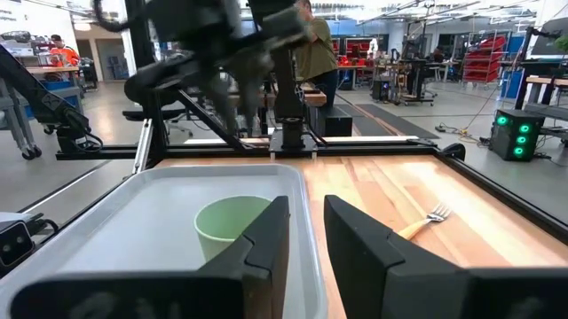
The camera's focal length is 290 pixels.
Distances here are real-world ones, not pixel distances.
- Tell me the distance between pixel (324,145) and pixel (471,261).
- Approximately 47.2 cm.
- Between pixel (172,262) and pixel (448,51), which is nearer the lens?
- Pixel (172,262).
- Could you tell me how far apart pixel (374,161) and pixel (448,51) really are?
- Approximately 551.8 cm.
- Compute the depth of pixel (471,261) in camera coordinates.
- Approximately 34.5 cm.
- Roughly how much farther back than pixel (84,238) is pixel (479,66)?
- Approximately 445.4 cm.
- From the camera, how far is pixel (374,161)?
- Approximately 70.6 cm.
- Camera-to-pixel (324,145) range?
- Approximately 77.3 cm.
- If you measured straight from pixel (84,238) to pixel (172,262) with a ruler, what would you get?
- Approximately 16.0 cm.
